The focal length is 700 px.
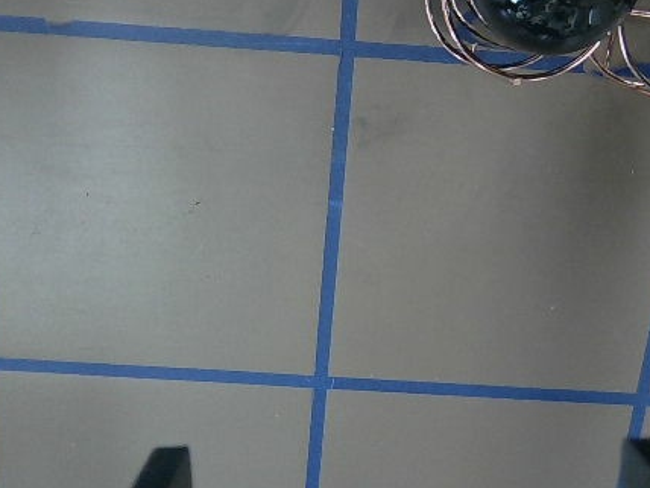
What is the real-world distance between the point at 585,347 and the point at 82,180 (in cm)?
37.1

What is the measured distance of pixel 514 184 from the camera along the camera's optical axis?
0.47 m

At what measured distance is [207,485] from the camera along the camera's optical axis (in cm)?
55.1

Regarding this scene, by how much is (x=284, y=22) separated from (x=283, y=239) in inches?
5.72

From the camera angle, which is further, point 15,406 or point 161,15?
point 15,406

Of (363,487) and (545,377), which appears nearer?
(545,377)

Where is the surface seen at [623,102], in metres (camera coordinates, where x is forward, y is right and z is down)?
(0.449, 0.196, -0.093)

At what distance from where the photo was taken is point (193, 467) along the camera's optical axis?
1.792 ft

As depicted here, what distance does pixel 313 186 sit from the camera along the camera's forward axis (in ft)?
1.55

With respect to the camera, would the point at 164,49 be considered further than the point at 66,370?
No

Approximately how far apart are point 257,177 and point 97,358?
0.18 meters

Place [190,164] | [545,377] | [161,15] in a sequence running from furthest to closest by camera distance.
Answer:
1. [545,377]
2. [190,164]
3. [161,15]

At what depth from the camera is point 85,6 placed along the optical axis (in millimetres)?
437

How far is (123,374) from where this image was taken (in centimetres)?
52.2

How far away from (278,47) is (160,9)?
0.08 metres

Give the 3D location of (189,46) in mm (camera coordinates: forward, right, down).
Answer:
(443, -87, -126)

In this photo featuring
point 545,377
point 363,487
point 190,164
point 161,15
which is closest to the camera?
point 161,15

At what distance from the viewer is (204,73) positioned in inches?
17.66

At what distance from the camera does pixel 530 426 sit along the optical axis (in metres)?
0.53

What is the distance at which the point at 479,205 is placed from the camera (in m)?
0.47

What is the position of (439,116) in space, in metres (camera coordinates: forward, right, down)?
(0.454, 0.075, -0.084)

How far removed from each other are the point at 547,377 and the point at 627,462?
0.39m

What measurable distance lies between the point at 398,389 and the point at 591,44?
31.0 cm
